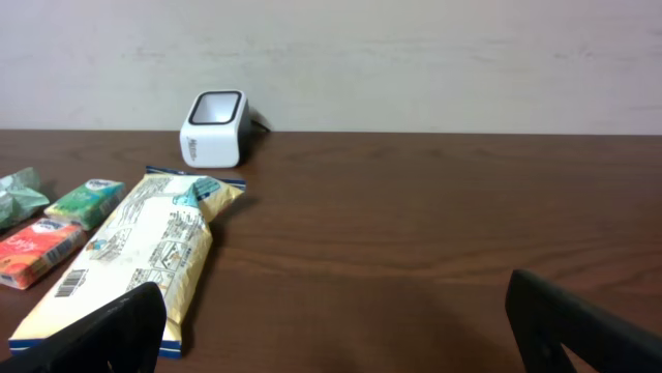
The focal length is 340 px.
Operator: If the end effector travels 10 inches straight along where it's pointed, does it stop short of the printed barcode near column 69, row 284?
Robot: No
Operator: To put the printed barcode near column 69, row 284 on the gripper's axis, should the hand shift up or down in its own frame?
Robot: Down
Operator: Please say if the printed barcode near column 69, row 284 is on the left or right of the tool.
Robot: Left
